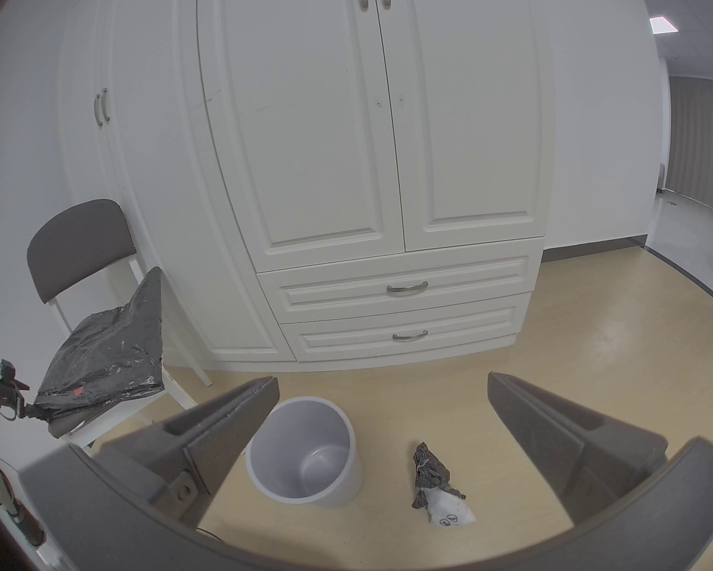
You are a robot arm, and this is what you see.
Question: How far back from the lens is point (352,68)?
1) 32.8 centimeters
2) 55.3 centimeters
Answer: 1)

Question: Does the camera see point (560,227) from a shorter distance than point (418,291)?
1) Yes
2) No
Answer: 2)

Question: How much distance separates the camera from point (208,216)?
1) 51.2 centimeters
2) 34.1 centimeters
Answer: 1)

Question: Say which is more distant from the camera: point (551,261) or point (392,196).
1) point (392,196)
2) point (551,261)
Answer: 2)

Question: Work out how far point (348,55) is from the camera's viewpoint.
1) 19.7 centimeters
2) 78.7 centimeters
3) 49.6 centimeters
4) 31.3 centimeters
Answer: 4)

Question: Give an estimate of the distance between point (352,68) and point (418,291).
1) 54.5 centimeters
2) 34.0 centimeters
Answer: 1)

